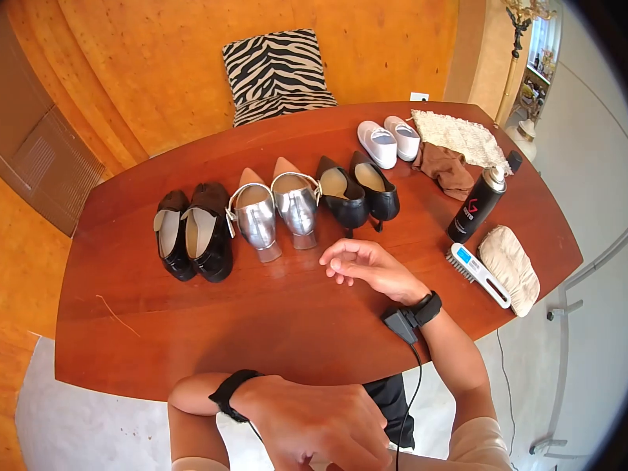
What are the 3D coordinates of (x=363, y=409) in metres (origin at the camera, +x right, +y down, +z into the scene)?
(0.041, 0.124, 0.139)

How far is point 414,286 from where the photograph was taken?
0.323 meters

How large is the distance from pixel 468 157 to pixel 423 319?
0.523 meters

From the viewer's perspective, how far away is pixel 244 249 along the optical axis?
0.472 meters

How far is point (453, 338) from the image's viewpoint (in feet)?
0.987

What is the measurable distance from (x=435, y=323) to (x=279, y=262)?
33.1 centimetres

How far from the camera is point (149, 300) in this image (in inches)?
16.57

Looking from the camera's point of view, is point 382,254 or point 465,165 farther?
point 465,165

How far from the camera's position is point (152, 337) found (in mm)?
372

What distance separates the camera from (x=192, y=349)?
368 millimetres

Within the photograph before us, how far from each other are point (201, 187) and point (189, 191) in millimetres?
80

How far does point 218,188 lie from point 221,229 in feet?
0.448

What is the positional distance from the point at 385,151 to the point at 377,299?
0.332 meters

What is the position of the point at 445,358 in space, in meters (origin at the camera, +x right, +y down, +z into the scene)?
(0.213, 0.186, 0.301)

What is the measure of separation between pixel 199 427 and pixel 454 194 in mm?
671

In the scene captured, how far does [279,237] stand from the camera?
47.3 centimetres

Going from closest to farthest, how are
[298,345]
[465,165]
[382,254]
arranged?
1. [382,254]
2. [298,345]
3. [465,165]

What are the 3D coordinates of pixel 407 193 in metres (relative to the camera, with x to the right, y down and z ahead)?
(0.219, -0.099, 0.526)

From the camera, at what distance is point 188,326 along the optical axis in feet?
1.273

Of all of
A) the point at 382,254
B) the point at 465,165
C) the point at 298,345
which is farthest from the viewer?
the point at 465,165

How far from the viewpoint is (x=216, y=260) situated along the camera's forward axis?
41.4 centimetres

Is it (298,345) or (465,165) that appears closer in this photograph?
(298,345)
